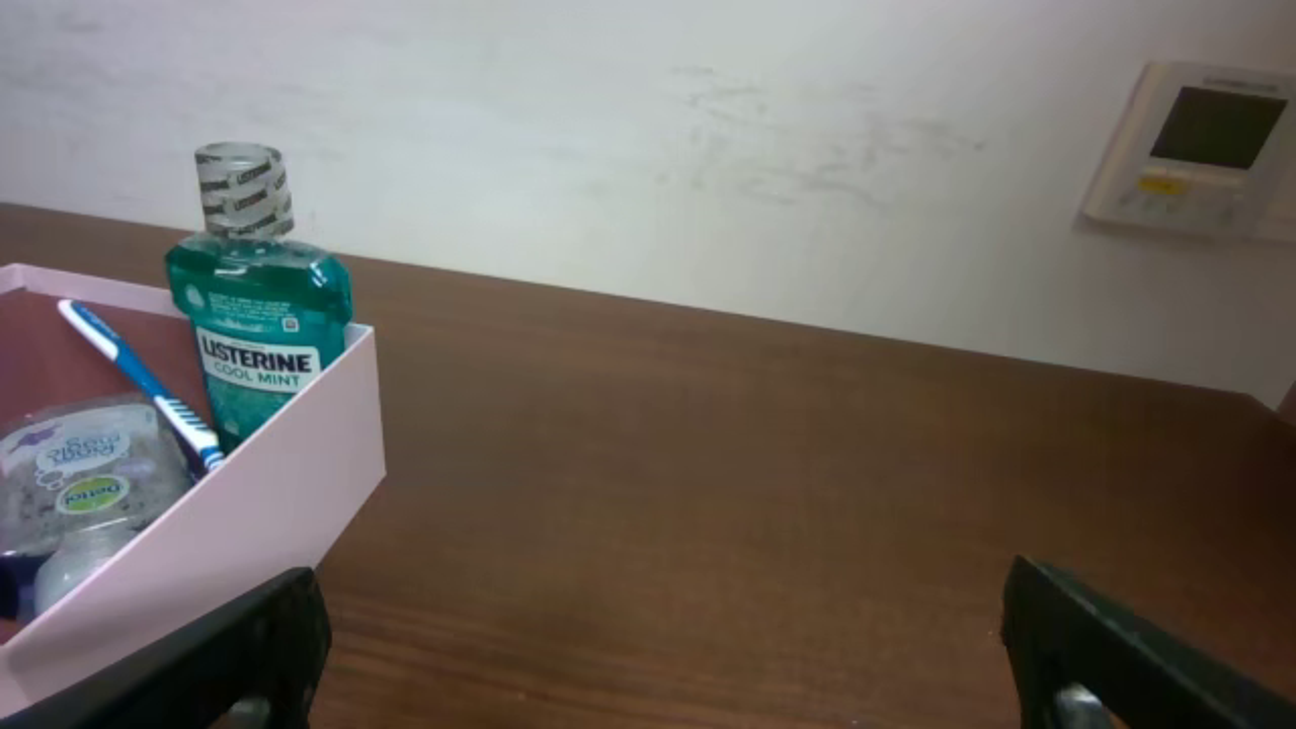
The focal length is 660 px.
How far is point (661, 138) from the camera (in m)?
0.557
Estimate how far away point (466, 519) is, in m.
0.347
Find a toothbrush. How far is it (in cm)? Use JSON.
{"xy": [187, 424], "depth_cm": 31.6}
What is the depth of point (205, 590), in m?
0.225
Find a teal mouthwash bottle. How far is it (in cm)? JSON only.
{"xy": [258, 284], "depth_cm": 27.6}
